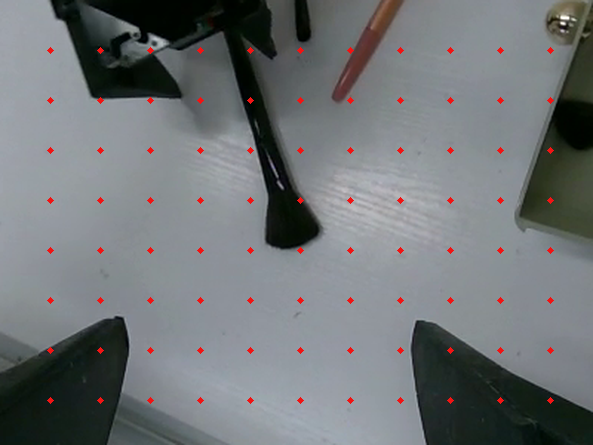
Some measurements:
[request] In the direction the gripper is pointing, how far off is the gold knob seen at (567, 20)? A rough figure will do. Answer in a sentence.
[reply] In the gripper's forward direction, the gap from the tips to the gold knob seen at (567, 20) measures 20 centimetres.
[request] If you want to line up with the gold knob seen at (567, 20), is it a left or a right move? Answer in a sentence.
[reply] In the photo, the gold knob seen at (567, 20) is found to the right of the gripper.
